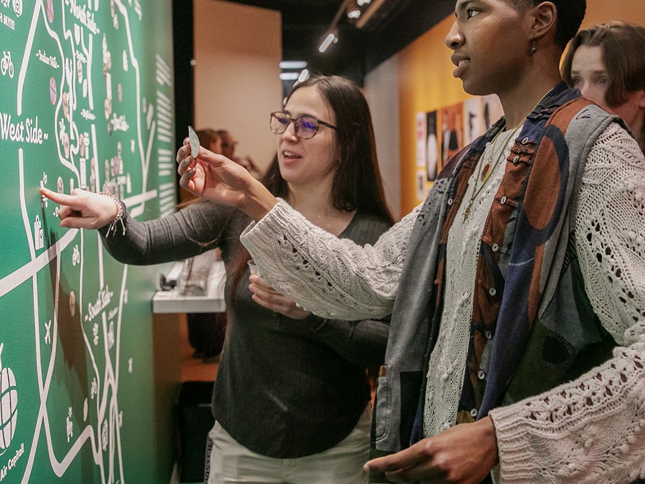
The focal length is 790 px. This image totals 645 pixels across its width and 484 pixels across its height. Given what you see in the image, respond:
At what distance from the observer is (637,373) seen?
0.89 metres

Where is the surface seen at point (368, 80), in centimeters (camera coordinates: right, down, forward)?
(10, -36, 175)

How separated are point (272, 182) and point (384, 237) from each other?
1.01 feet

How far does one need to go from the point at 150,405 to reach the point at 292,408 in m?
1.29

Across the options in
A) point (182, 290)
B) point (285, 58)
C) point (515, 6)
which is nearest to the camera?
point (515, 6)

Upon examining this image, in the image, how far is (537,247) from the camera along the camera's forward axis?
3.22ft

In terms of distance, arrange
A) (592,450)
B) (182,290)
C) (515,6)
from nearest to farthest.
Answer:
1. (592,450)
2. (515,6)
3. (182,290)

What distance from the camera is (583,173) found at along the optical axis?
982 mm

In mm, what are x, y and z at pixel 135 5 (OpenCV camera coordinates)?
(-611, -774, 2646)

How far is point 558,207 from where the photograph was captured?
97cm

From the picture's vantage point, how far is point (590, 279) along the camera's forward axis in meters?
0.97

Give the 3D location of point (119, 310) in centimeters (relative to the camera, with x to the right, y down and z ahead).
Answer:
(-57, 19, 228)

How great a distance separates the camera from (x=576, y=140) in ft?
3.26

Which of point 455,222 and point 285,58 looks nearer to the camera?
point 455,222

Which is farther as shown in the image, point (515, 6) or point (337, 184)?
point (337, 184)

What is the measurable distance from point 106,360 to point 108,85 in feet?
2.33

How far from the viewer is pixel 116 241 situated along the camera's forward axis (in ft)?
5.42

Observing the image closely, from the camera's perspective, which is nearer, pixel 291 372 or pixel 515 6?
pixel 515 6

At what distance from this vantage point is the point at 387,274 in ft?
4.68

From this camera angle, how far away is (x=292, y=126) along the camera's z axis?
64.6 inches

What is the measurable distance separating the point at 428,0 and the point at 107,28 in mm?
840

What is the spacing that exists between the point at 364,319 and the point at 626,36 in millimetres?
942

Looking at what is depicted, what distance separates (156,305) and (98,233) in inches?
44.3
